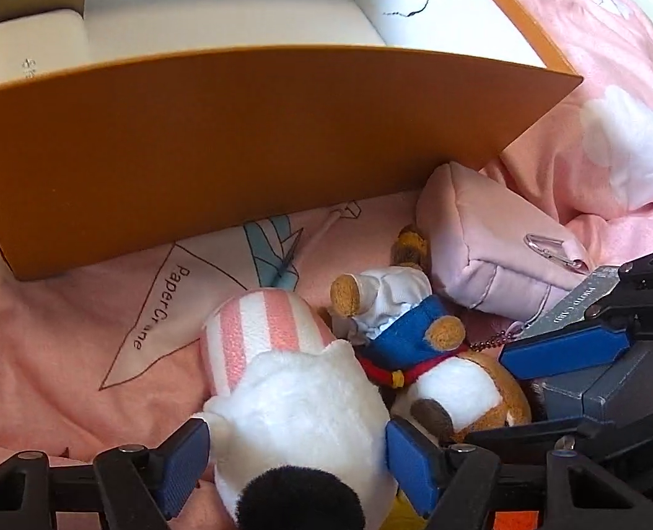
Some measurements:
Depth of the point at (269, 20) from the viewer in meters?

0.310 m

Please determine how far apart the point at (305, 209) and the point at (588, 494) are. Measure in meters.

0.198 m

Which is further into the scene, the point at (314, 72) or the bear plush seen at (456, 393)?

The bear plush seen at (456, 393)

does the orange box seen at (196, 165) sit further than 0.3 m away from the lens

Nope

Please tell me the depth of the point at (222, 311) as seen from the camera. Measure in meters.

0.184 m

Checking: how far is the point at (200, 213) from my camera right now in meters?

0.195 m

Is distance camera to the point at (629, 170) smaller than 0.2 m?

Nope

